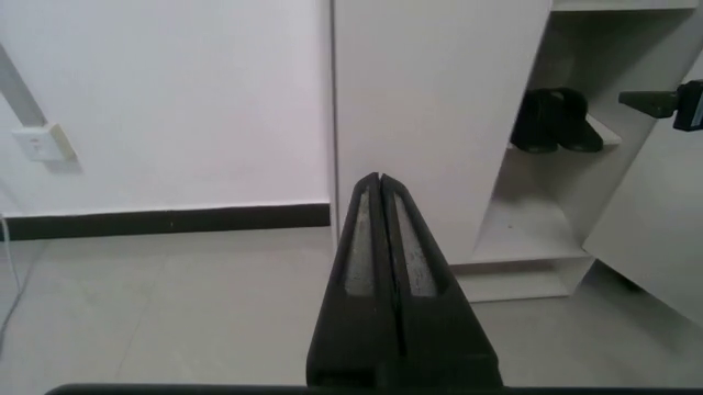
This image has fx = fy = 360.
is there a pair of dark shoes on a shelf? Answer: yes, there's a dark pair sitting on a shelf on the right.
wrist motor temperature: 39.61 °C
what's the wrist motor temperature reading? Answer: the wrist motor is at 39.61 °C.
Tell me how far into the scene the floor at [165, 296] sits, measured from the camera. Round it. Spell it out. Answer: twenty-six inches
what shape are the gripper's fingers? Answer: they're long and taper to a narrow tip.
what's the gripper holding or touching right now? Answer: nothing, it's empty
